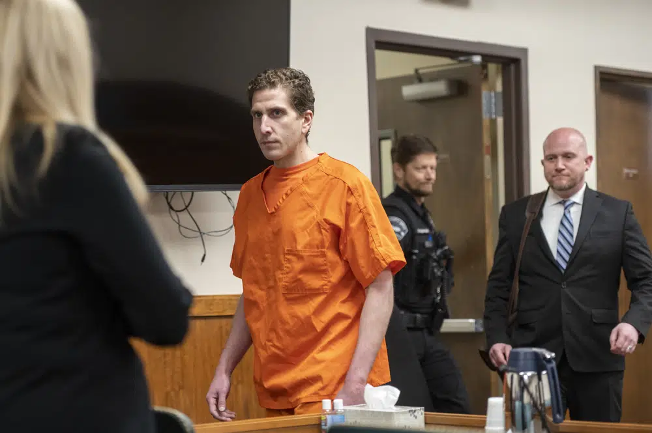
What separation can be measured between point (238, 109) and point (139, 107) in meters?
0.43

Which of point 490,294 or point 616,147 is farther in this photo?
point 616,147

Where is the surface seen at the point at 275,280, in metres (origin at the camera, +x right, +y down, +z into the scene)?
(-0.14, 0.18, 2.59)

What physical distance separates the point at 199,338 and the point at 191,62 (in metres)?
1.10

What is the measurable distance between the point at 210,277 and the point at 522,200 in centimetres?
135

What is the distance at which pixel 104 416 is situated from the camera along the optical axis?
119 centimetres

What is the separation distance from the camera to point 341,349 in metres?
2.54

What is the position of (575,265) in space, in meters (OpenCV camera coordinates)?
(0.98, 0.19, 3.65)

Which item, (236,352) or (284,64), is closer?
(236,352)

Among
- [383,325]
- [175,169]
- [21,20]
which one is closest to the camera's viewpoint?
[21,20]

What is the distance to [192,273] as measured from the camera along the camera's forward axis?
3.84 metres

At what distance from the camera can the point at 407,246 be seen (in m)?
4.39

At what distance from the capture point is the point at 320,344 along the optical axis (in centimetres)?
253

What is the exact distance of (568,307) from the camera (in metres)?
3.63

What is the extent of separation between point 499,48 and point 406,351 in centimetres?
192

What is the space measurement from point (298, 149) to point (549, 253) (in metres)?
1.46

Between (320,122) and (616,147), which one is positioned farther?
(616,147)

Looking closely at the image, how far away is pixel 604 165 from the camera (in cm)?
561

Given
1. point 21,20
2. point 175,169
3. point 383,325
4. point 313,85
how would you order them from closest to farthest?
1. point 21,20
2. point 383,325
3. point 175,169
4. point 313,85

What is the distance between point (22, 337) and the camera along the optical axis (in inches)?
45.5

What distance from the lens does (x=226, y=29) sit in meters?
3.68

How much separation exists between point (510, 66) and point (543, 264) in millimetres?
1786

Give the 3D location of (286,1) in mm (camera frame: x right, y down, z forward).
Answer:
(-162, -886, 3828)
